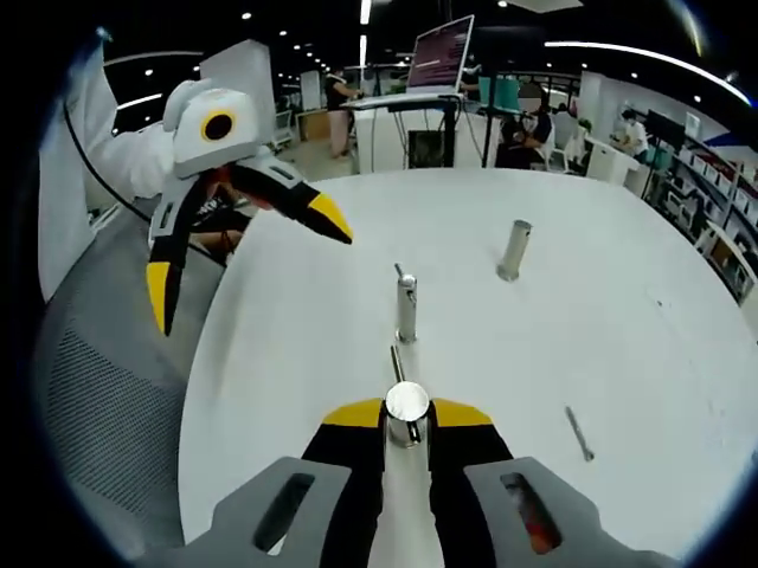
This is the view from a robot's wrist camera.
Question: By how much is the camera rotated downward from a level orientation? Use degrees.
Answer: 43

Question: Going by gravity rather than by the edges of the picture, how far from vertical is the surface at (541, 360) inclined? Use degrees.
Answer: 90

